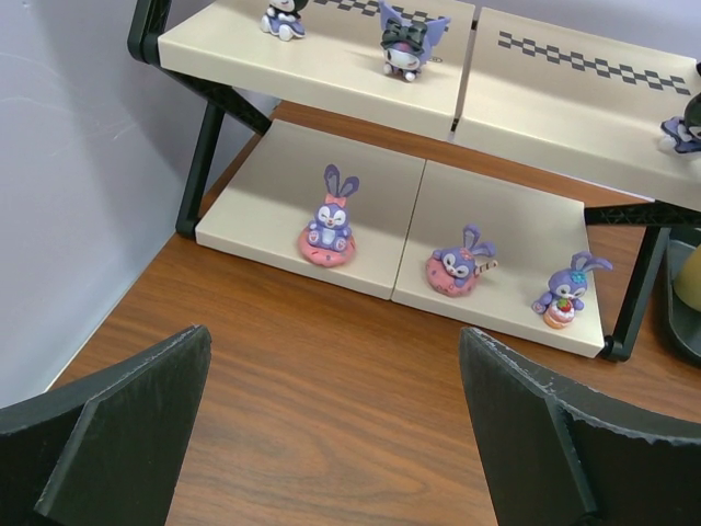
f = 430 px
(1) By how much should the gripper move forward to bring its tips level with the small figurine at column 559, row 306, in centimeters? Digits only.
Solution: 18
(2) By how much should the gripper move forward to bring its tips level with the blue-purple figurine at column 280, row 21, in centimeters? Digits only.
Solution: 29
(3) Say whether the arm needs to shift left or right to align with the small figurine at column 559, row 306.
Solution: right
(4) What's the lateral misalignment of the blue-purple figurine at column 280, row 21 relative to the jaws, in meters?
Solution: left by 0.05
